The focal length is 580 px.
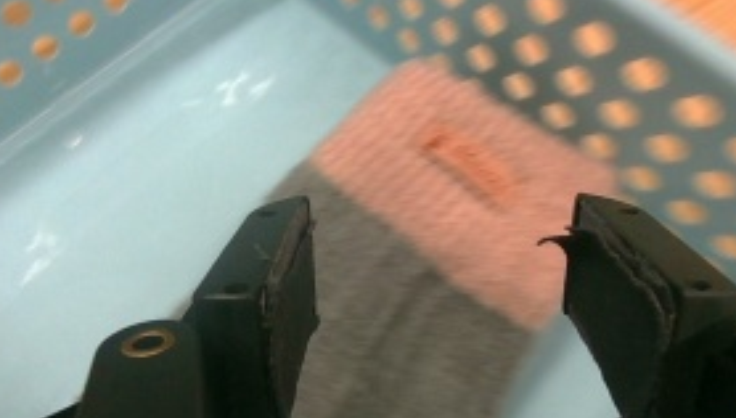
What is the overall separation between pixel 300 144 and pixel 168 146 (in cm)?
4.9

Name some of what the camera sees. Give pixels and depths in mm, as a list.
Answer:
- cloth (427, 332): 167 mm

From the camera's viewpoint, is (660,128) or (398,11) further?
(398,11)

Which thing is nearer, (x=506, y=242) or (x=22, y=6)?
(x=506, y=242)

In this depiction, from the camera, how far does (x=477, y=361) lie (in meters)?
0.16

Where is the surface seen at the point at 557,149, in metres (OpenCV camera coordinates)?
(0.059, -0.018, 0.176)

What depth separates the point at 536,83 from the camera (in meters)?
0.17

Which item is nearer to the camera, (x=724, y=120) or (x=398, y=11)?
(x=724, y=120)

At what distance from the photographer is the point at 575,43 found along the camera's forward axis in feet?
0.49

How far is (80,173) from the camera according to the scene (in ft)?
0.71

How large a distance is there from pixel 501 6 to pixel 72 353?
17.0cm

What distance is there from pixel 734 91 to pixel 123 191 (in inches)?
7.55

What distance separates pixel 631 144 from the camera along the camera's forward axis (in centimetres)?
15.5

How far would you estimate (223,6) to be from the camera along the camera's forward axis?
0.24m

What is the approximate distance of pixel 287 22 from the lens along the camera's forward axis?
24.1 cm

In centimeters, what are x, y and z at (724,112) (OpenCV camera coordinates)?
(8.1, -2.2, 12.7)

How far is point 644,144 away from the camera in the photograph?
0.496 feet

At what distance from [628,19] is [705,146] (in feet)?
0.12
